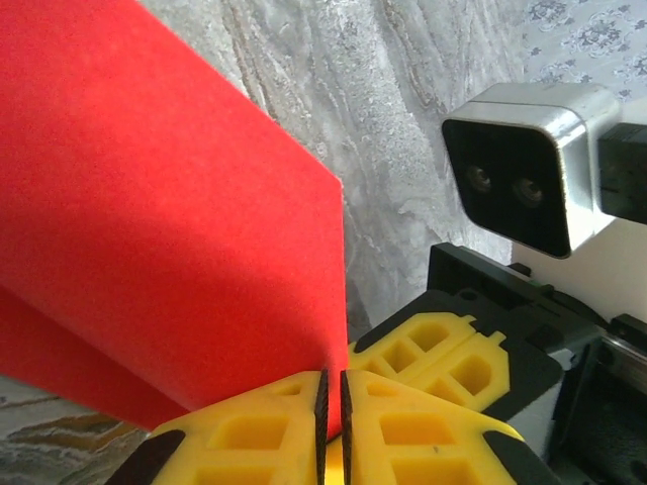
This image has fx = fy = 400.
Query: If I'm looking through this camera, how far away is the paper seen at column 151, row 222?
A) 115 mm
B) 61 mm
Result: B
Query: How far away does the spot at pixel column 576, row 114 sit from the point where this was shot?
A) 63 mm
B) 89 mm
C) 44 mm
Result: B
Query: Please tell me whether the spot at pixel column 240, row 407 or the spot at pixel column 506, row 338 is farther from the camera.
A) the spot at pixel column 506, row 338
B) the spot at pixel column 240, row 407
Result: A
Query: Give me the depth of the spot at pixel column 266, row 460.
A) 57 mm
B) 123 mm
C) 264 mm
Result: A
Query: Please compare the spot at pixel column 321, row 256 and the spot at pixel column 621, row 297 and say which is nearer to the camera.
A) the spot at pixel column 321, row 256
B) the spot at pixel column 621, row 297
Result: A
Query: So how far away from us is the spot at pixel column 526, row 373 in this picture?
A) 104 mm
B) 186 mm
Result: A
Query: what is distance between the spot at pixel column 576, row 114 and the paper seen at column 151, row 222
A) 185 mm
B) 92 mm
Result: B
